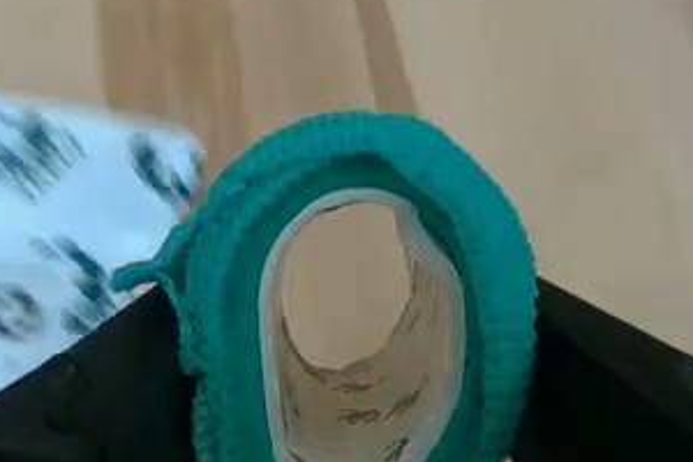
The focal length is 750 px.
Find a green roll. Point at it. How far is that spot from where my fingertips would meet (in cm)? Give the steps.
Where the fingertips would meet: at (355, 297), depth ≈ 11.0 cm
Green roll: at (352, 451), depth ≈ 8.6 cm
Forward = object depth - fingertip depth = 8.6 - 11.0 = -2.4 cm
Right of the fingertips ≈ -0.3 cm
Down from the fingertips ≈ 1.4 cm
Straight-line distance = √(forward² + right² + down²) = √((-2.4)² + (-0.3)² + 1.4²) = 2.8 cm
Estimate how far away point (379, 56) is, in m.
0.26
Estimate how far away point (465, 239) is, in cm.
8.1
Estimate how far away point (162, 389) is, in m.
0.07
